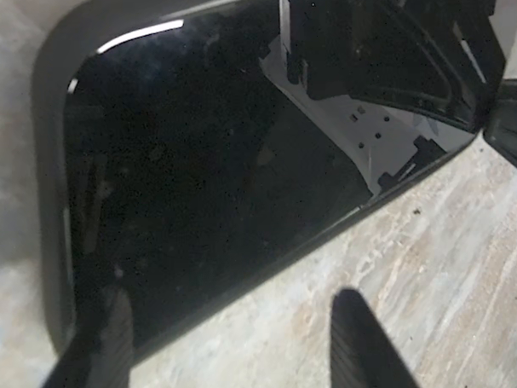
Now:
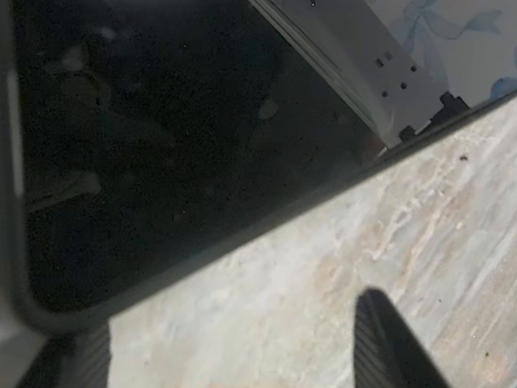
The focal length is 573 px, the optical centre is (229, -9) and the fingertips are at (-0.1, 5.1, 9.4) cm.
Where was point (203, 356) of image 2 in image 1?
out of view
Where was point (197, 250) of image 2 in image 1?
[194, 306]
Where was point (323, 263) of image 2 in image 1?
[299, 311]
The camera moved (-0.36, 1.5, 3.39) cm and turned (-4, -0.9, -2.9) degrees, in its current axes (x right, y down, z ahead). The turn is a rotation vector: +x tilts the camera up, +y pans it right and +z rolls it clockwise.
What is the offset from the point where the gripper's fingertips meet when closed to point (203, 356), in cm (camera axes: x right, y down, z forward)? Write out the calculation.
Same point in image 1: out of view, so can't triangulate
Estimated depth ≈ 12.0 cm
Right of the camera ≈ -0.5 cm
Down from the camera ≈ 7.1 cm
Offset = (right, down, depth) - fingertips = (-0.5, 7.1, 12.0) - (-0.1, 5.1, 9.4) = (-0.4, 2.0, 2.6) cm
Would the fingertips close on that exact spot? no
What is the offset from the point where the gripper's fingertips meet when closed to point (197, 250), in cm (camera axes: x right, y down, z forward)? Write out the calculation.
Same point in image 1: (194, 306)
Lens distortion: small
With the camera's turn undone = (194, 306) rotated by (4, 0.9, 2.9) degrees = (190, 254)
Disparity in x = 190 - 197 = -7 px, too small to triangulate
Estimated depth ≈ 9.1 cm
Right of the camera ≈ -0.5 cm
Down from the camera ≈ 3.8 cm
Offset = (right, down, depth) - fingertips = (-0.5, 3.8, 9.1) - (-0.1, 5.1, 9.4) = (-0.4, -1.3, -0.3) cm
Would the fingertips close on that exact spot? maybe
